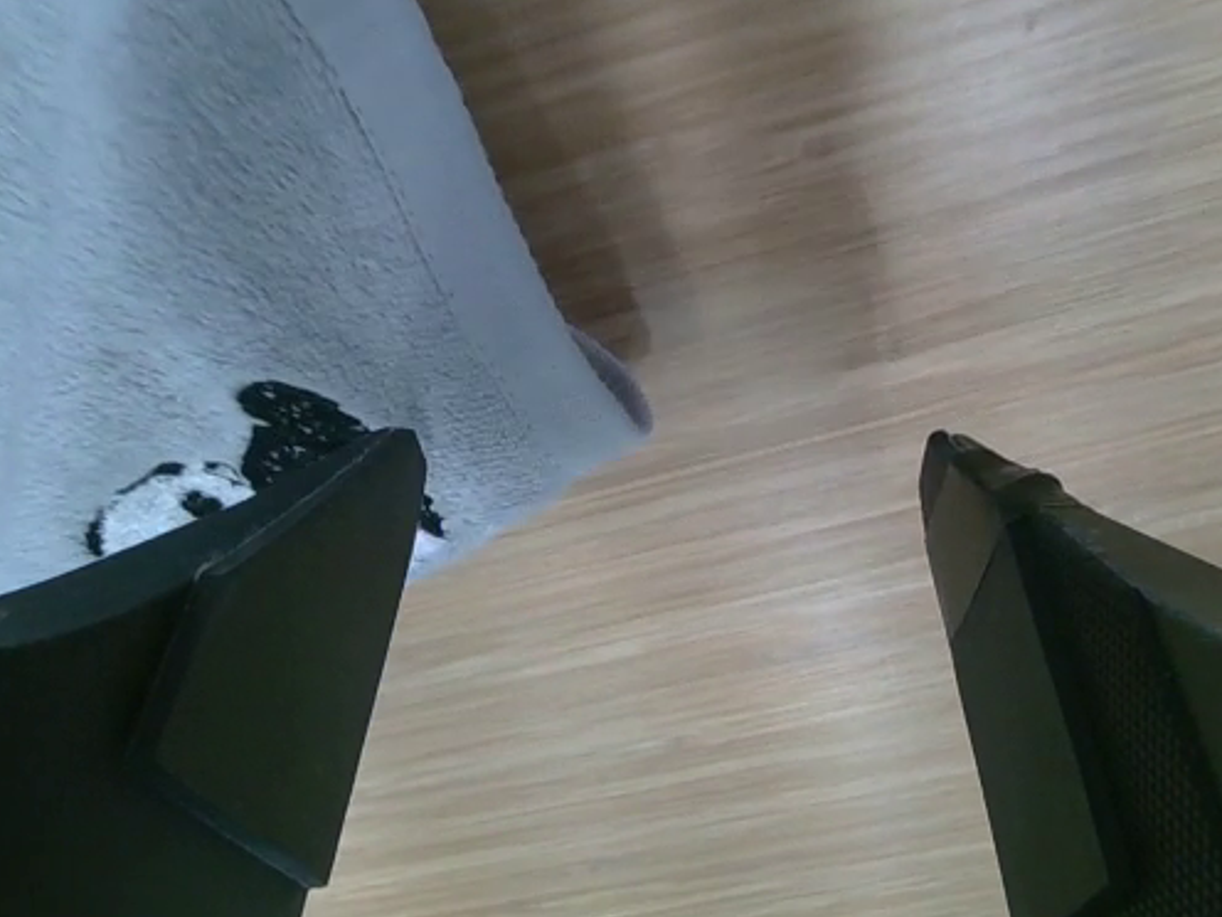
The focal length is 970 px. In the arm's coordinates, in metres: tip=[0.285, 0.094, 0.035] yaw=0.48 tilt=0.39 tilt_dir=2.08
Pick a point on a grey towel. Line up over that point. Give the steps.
Grey towel: pixel (195, 181)
Where the gripper would land: (669, 379)
Error right in the image ≈ -0.069 m
Error up in the image ≈ 0.040 m
Image right, in the arm's axes = (cos(yaw), sin(yaw)) = (cos(0.48), sin(0.48)) = (0.887, 0.462)
Image up, in the arm's axes = (-sin(yaw), cos(yaw)) = (-0.462, 0.887)
Move = error right × image right + error up × image up = -0.069 × (0.887, 0.462) + 0.040 × (-0.462, 0.887) = (-0.080, 0.004) m
New position = tip + move = (0.285, 0.094) + (-0.080, 0.004) = (0.205, 0.098) m
Distance to move = √((-0.080)² + 0.004²) = 0.080 m
Lined up to begin with (within 0.02 m)? 0.080 ≥ 0.02, so no
